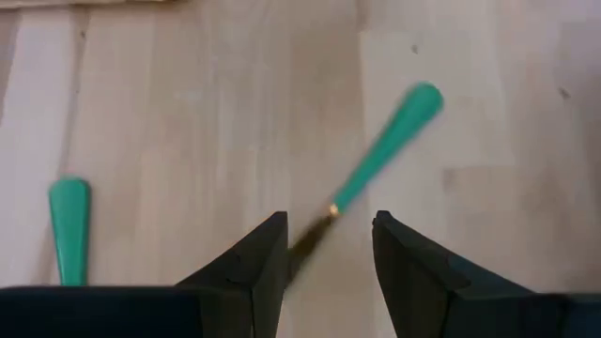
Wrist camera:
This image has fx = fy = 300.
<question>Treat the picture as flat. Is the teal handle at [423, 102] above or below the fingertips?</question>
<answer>above</answer>
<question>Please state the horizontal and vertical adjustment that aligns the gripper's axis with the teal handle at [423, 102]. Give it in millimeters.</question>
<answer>right: 68, up: 29</answer>
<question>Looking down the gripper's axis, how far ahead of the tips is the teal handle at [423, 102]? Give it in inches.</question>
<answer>4.0</answer>
